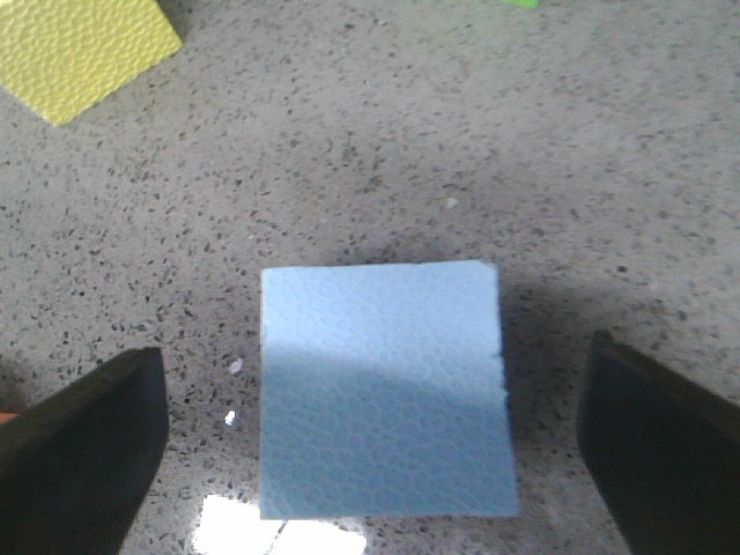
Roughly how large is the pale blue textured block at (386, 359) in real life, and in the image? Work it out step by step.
Physical size ≈ 5.8 cm
Endpoints: (385, 265), (389, 515)
Size in the image = √((389 − 385)² + (515 − 265)²) = 250 px
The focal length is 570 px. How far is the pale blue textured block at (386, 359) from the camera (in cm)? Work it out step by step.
Distance = focal length × physical size ÷ size in the image = 570 × 5.8 ÷ 250 = 13.2 cm
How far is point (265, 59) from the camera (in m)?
0.23
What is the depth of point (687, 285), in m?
0.20
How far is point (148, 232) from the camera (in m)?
0.21
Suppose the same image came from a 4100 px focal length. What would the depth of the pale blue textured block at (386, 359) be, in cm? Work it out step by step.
Distance = focal length × physical size ÷ size in the image = 4100 × 5.8 ÷ 250 = 95.1 cm
